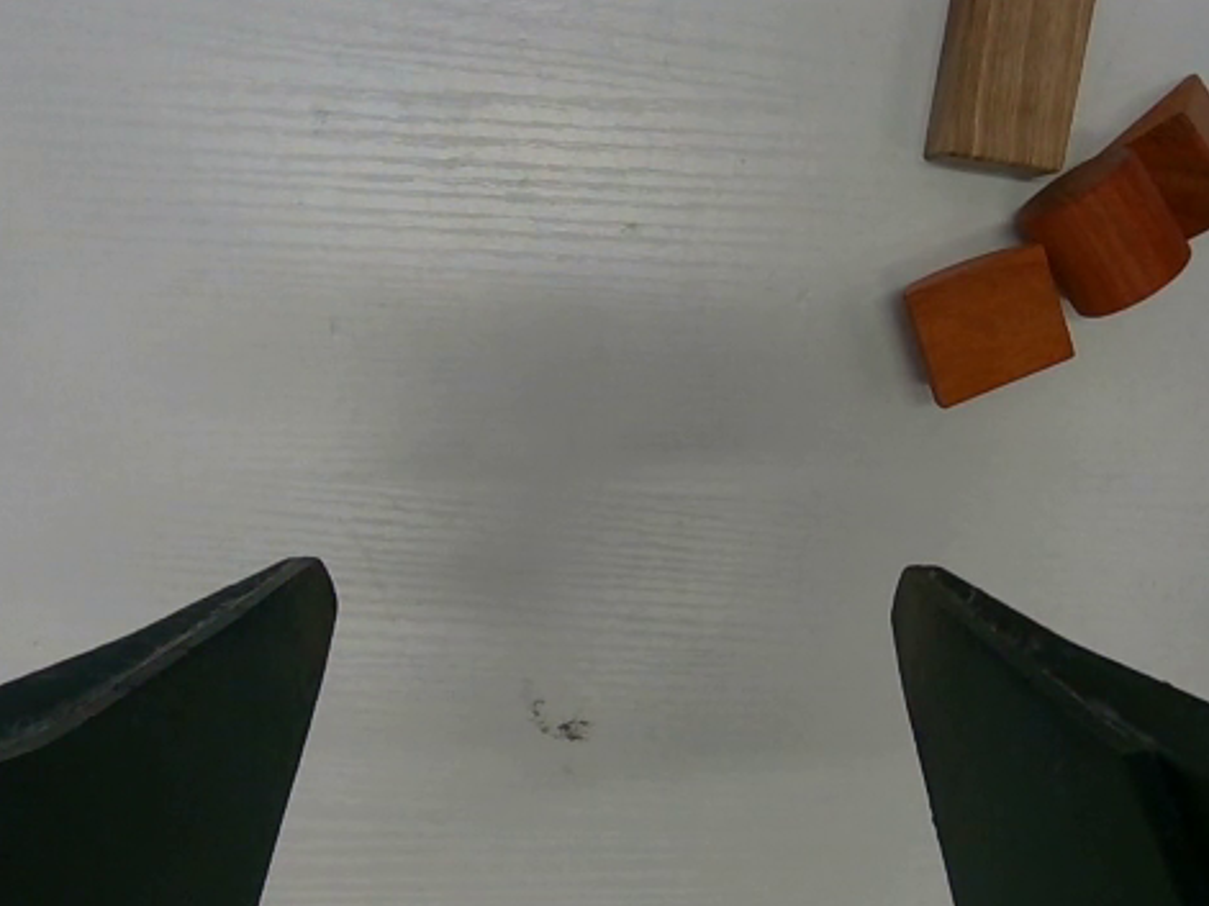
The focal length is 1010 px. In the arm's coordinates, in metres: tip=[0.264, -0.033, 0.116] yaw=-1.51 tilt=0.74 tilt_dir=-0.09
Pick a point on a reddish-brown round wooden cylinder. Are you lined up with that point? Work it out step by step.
Reddish-brown round wooden cylinder: at (1102, 222)
Going straight down, the gripper lands at: (573, 474)
Error right in the picture ≈ 0.120 m
Error up in the picture ≈ 0.061 m
Picture right, in the arm's axes = (cos(yaw), sin(yaw)) = (cos(-1.51), sin(-1.51)) = (0.061, -0.998)
Picture up, in the arm's axes = (-sin(yaw), cos(yaw)) = (0.998, 0.061)
Move = error right × picture right + error up × picture up = 0.120 × (0.061, -0.998) + 0.061 × (0.998, 0.061) = (0.068, -0.116) m
Target = tip + move = (0.264, -0.033) + (0.068, -0.116) = (0.332, -0.149) m
Distance to move = √(0.068² + (-0.116)²) = 0.134 m
Lined up (within 0.02 m)? 0.134 ≥ 0.02, so no
